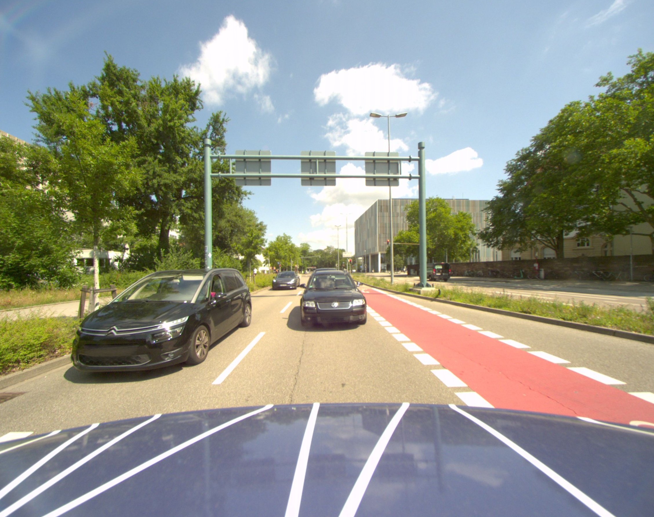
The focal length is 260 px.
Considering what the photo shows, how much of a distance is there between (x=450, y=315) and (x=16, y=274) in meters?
20.7

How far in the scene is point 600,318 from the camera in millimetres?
6847

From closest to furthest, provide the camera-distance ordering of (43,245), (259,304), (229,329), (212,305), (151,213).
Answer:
(212,305), (229,329), (259,304), (43,245), (151,213)

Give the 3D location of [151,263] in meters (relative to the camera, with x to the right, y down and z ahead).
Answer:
(-15.19, 0.49, 22.13)

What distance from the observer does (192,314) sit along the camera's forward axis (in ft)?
14.1

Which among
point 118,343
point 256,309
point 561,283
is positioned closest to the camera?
point 118,343

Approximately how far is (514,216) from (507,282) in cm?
700

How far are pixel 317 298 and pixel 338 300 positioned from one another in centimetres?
49

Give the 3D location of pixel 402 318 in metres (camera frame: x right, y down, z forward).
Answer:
(2.32, 1.88, 8.27)

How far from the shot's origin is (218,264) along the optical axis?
25.5 metres

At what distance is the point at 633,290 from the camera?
17.8 meters

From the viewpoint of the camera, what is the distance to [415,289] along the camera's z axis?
13814mm

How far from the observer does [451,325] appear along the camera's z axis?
23.6 ft

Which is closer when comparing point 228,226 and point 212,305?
point 212,305

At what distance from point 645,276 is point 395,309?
25817 mm

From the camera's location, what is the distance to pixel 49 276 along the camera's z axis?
1286 centimetres

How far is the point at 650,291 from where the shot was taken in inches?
666

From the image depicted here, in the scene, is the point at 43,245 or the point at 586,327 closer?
the point at 586,327

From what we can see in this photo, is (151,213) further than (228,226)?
No

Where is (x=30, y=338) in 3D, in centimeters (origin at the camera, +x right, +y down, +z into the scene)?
(-516, 140, 433)

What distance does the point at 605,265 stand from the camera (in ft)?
82.3

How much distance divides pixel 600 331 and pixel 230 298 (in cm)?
793

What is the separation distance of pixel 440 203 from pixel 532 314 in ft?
174
